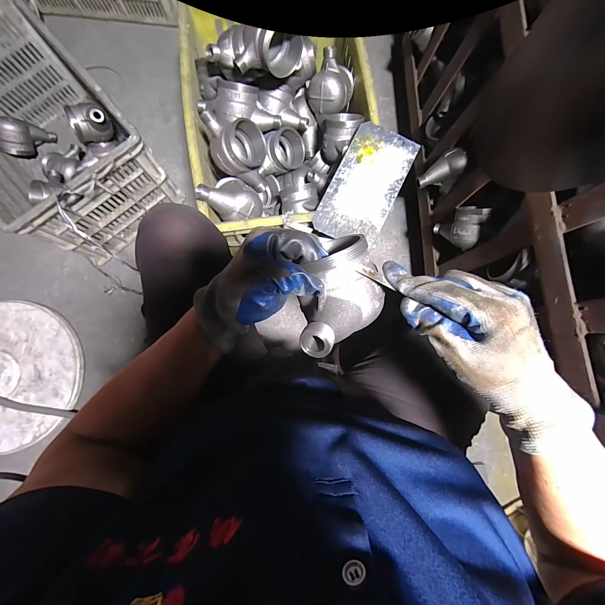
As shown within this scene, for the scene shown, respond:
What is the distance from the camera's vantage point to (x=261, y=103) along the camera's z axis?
0.573m

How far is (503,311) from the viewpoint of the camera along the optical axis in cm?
19.0

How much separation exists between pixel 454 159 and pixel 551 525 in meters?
0.592

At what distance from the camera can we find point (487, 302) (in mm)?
195

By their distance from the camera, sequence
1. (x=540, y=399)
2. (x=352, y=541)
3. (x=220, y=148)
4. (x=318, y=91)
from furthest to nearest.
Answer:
1. (x=318, y=91)
2. (x=220, y=148)
3. (x=540, y=399)
4. (x=352, y=541)

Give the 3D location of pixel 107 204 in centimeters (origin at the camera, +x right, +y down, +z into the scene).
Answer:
(-45.2, -22.7, 65.1)

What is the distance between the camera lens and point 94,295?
782 millimetres

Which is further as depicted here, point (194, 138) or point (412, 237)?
point (412, 237)

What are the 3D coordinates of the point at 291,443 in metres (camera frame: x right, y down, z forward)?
(-0.007, 0.095, 0.189)

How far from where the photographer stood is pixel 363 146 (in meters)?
0.523

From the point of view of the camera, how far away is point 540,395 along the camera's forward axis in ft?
0.628

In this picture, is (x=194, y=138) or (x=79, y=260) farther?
(x=79, y=260)

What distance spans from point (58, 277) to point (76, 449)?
0.756m

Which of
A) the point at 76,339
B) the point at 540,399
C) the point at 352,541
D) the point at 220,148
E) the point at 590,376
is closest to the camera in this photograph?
the point at 352,541

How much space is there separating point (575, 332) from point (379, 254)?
21.02 inches

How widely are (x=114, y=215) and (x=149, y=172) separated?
14.2cm

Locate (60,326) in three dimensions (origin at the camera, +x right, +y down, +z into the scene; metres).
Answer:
(-0.649, 0.064, 0.753)

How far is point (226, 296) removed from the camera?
0.783ft

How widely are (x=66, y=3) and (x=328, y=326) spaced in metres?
1.283

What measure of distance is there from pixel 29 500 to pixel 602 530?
1.327 ft

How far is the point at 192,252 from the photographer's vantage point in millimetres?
374

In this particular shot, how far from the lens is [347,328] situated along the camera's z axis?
0.767 feet

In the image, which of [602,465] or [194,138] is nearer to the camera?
[602,465]
